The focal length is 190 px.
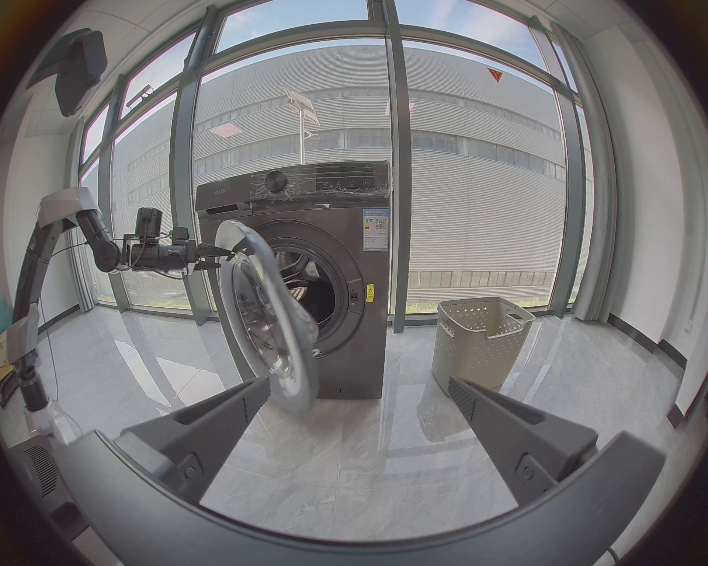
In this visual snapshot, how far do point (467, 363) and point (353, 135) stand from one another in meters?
1.236

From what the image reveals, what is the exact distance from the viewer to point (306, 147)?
95.1 cm

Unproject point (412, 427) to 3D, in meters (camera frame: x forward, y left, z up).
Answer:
(0.568, -0.203, -0.516)

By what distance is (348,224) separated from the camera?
479 mm

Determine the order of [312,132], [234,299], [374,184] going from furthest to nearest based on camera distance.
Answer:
[312,132] → [234,299] → [374,184]

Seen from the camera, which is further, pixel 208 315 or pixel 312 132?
pixel 208 315

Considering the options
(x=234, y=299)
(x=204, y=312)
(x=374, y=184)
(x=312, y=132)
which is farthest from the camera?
(x=204, y=312)

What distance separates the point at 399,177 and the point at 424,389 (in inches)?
39.57

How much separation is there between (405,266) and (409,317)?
373mm

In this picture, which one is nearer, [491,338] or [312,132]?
[491,338]

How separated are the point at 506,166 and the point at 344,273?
1.260 m

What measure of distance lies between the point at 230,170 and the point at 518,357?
2.052 metres

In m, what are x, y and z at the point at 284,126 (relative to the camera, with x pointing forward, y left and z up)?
(0.909, 0.422, 0.935)

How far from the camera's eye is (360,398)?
68.6 cm

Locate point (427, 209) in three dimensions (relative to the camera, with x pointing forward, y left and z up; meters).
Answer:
(1.006, -0.408, 0.412)

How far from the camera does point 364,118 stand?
2.915 ft

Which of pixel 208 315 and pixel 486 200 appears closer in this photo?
pixel 486 200

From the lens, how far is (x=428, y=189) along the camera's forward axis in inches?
38.02

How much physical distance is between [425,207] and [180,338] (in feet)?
5.953

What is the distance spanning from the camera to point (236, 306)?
21.27 inches

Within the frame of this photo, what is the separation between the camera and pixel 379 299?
0.543 meters

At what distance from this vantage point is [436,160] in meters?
0.908

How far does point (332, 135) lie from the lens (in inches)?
36.49
